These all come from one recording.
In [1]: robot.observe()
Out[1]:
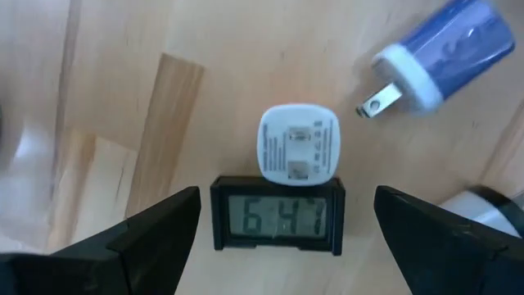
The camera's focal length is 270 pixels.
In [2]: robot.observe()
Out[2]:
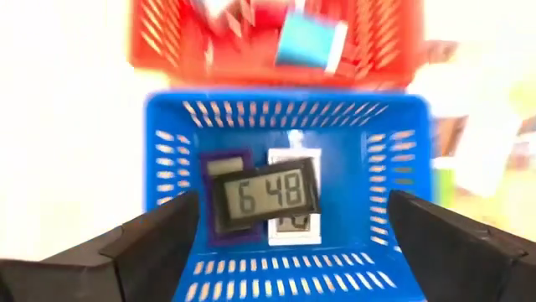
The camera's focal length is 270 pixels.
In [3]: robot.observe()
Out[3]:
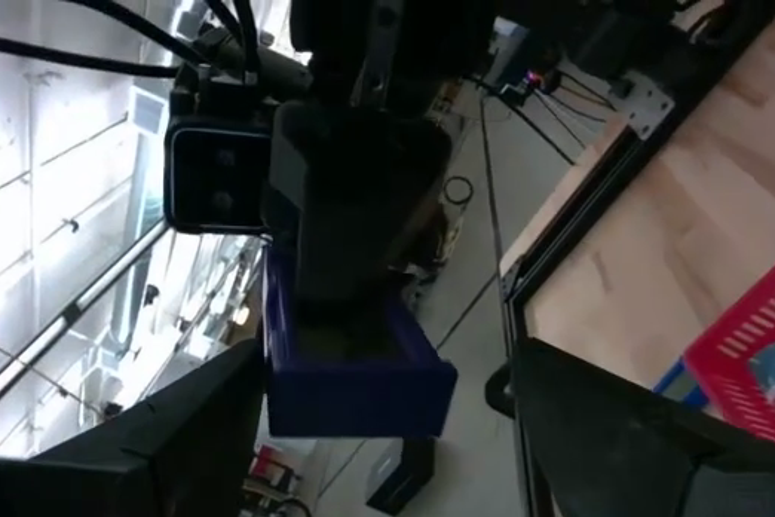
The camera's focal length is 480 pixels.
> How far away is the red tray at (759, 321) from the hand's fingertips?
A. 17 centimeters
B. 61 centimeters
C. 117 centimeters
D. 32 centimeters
D.
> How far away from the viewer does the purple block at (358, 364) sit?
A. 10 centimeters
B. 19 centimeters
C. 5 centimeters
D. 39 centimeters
A.
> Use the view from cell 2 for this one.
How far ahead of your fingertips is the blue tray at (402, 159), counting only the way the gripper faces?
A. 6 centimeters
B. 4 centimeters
A.
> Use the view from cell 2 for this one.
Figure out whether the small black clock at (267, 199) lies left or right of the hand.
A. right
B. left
B.
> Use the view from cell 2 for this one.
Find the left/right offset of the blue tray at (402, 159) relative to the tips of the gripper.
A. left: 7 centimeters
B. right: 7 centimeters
B.
